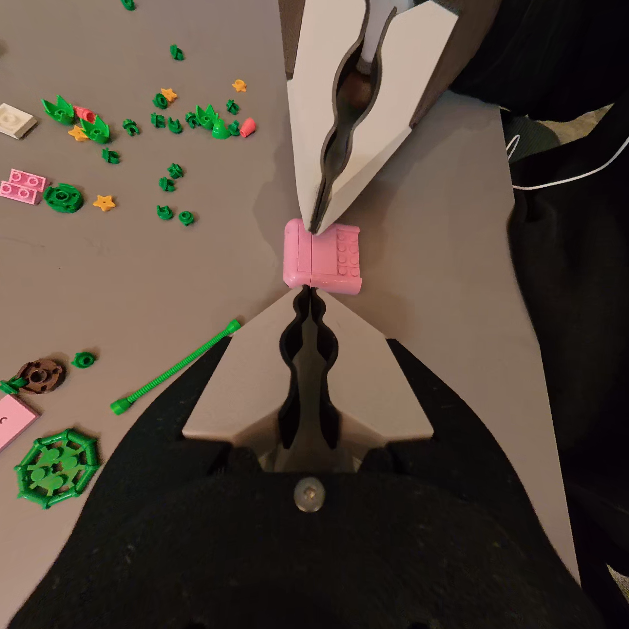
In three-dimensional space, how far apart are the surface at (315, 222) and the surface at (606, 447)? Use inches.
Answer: Around 8.6in.
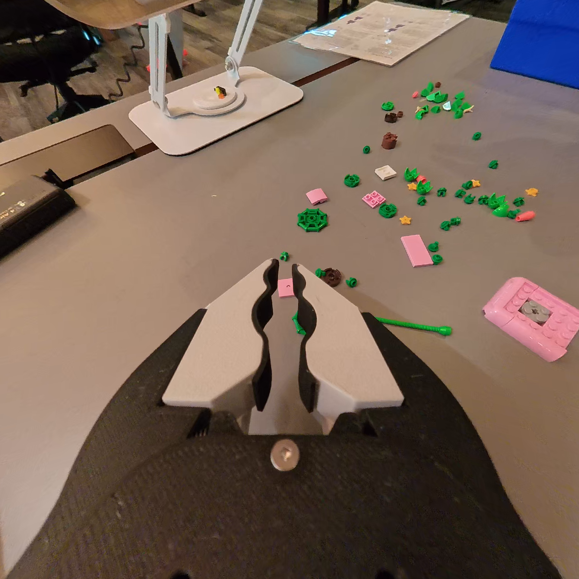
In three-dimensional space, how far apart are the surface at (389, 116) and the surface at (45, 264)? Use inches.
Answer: Around 16.4in.
